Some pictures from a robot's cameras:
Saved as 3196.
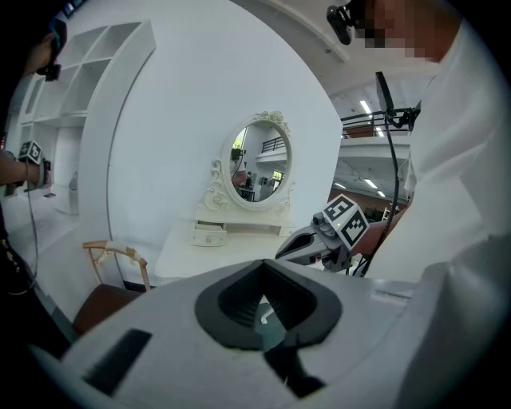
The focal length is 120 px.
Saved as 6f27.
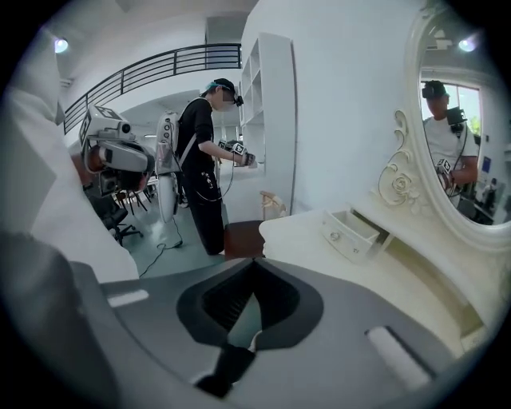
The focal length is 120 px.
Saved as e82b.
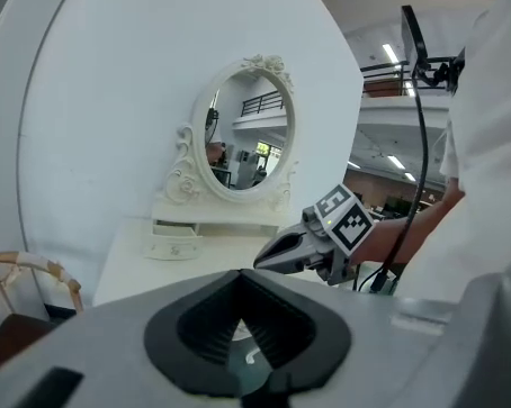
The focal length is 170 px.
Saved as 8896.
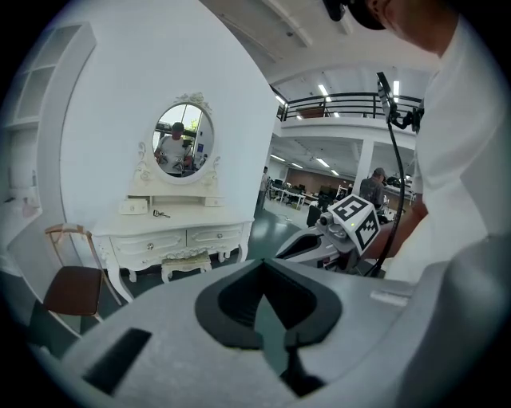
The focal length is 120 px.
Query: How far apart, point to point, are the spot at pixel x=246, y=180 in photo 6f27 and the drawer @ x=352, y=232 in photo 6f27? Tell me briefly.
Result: Best guess: 77.0 cm.
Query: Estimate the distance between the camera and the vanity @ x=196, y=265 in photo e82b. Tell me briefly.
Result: Estimated at 51.9 cm.
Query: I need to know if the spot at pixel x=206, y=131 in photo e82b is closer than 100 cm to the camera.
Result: yes
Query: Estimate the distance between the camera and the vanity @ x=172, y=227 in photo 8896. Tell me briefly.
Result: About 56.7 cm.
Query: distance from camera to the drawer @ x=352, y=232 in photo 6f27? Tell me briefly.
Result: Looks like 26.7 cm.
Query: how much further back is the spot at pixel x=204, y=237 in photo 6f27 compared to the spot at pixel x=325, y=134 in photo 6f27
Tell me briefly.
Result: Approximately 41.8 cm.
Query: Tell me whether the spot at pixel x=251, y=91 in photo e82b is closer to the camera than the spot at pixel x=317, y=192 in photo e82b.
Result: yes
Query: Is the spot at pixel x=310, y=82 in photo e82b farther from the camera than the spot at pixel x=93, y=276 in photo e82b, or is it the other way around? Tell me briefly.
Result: The spot at pixel x=310, y=82 in photo e82b is deeper.
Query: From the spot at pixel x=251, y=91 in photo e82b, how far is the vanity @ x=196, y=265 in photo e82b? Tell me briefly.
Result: Roughly 82.0 cm in a straight line.
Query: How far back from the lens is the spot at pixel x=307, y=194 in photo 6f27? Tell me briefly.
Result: It's about 88.6 cm away.
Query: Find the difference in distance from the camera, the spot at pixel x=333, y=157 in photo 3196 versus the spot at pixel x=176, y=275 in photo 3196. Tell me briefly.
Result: By about 91.3 cm.
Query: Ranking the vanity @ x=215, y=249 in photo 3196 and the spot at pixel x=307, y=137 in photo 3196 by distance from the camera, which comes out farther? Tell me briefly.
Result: Probably the spot at pixel x=307, y=137 in photo 3196.
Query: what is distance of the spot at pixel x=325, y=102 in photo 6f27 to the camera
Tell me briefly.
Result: Maybe 51.0 cm.
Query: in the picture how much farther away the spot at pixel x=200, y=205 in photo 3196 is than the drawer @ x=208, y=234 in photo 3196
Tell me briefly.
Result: Looks like 16.8 cm.
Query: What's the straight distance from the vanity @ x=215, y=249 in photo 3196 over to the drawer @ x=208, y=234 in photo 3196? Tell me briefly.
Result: approx 7.9 cm
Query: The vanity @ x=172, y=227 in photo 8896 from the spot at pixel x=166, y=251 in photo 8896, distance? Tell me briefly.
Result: It's about 15.3 cm.
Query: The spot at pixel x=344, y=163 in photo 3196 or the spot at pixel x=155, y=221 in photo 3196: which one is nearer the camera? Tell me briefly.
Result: The spot at pixel x=155, y=221 in photo 3196 sits closer.
